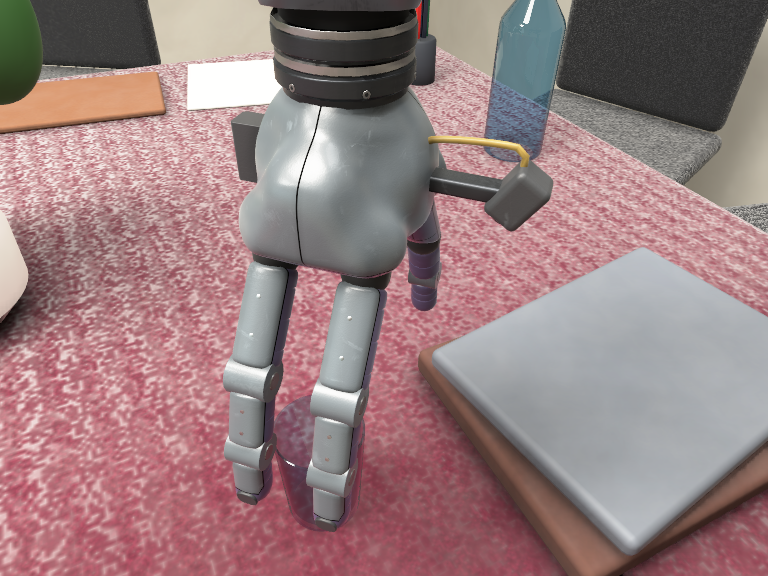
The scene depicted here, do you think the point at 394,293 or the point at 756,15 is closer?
the point at 394,293

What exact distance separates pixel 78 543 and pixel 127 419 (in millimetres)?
122

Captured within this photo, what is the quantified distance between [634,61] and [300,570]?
1.694 m

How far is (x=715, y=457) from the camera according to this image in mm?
475

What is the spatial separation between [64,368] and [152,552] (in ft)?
0.804

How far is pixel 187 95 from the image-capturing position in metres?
1.191

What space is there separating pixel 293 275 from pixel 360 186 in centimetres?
6.0

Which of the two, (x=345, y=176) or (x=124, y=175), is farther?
(x=124, y=175)

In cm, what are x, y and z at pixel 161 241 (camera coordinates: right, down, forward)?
(-30.0, -6.3, 78.9)

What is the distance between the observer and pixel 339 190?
0.227 meters

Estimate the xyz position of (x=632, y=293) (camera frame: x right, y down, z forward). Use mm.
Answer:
(271, 6, 638)

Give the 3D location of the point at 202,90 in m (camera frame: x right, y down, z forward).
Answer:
(-0.372, -0.404, 1.198)

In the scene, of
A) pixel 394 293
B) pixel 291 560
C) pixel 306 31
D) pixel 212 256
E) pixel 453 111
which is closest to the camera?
pixel 306 31

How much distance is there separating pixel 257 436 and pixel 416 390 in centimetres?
33.0

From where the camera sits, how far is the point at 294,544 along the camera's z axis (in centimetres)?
46.7

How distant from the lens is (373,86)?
22.5 cm

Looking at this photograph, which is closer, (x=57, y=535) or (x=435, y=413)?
(x=57, y=535)

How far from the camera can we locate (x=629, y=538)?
1.386 ft

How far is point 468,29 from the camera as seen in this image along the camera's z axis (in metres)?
3.198

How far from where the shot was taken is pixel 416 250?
0.368 meters

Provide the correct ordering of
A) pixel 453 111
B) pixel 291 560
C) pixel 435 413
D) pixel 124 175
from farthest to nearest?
pixel 453 111
pixel 124 175
pixel 435 413
pixel 291 560

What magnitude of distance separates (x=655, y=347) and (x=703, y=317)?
0.080 meters

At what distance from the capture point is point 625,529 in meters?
0.427
